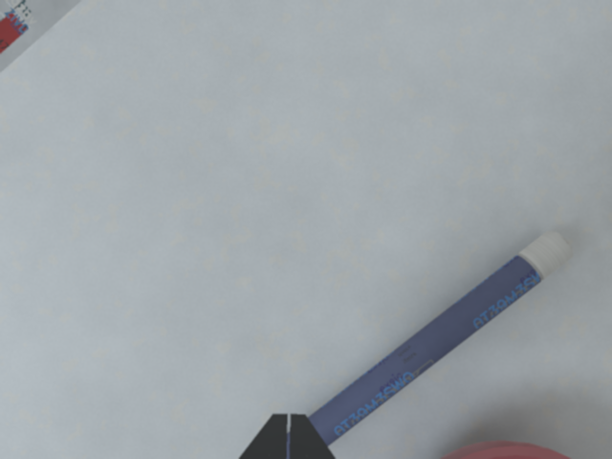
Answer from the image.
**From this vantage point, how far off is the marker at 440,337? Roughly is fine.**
Around 6 inches.

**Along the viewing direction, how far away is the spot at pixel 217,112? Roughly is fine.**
Around 6 inches.

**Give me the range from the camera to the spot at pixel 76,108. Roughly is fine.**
Around 6 inches.

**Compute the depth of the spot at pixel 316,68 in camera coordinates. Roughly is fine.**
Around 6 inches.

